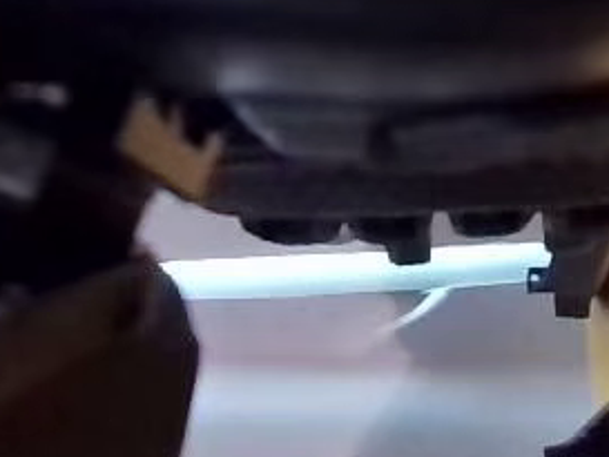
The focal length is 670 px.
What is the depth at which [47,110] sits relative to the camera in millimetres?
57

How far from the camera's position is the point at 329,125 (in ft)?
0.199

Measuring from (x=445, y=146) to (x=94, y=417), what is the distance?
3.9 centimetres

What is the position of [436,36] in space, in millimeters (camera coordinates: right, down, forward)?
(9, -13, 50)

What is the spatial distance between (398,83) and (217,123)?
1.6 centimetres

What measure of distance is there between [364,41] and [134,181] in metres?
0.024

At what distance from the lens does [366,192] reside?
0.077m

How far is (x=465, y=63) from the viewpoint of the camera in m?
0.052

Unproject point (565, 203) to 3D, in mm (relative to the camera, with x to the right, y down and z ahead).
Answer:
(31, -3, 79)

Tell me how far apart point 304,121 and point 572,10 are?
0.074 feet

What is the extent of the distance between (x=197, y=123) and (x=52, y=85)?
0.037 ft

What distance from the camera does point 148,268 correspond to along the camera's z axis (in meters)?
0.063

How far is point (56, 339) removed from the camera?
0.170ft

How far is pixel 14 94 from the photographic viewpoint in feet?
0.188

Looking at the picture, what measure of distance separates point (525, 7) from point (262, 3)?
0.057ft

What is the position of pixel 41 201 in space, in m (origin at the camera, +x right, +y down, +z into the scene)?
(-0.020, -0.002, 0.055)

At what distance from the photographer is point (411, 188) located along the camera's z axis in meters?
0.075

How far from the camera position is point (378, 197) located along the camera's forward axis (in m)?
0.078
